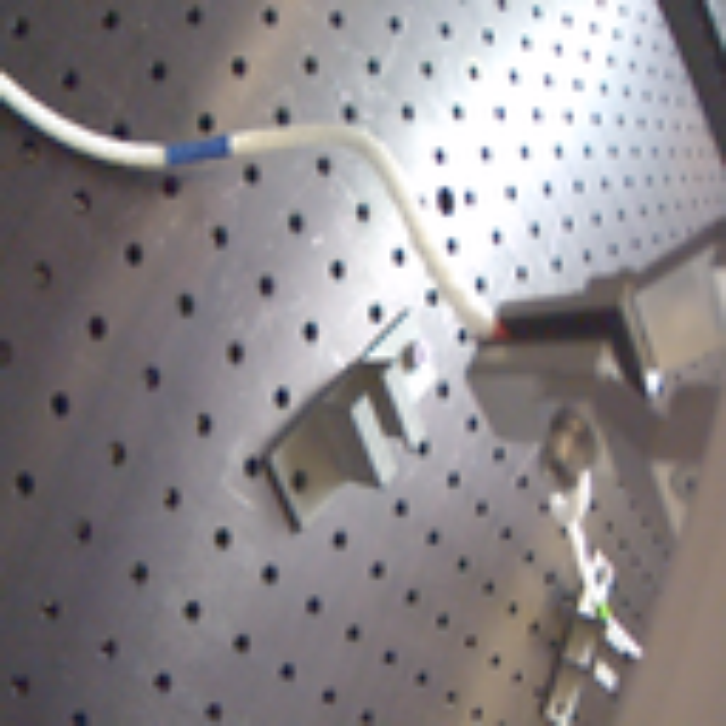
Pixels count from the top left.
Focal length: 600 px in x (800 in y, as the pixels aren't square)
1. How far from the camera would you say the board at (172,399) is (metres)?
Estimated at 0.214 m.
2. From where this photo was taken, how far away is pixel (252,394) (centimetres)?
It's roughly 23.3 cm from the lens.
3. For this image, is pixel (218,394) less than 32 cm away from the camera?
Yes.
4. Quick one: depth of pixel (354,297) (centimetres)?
Close to 26.2 cm.
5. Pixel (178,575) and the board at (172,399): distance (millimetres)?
Somewhere around 51 mm.
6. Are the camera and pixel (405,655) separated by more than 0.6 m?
No.
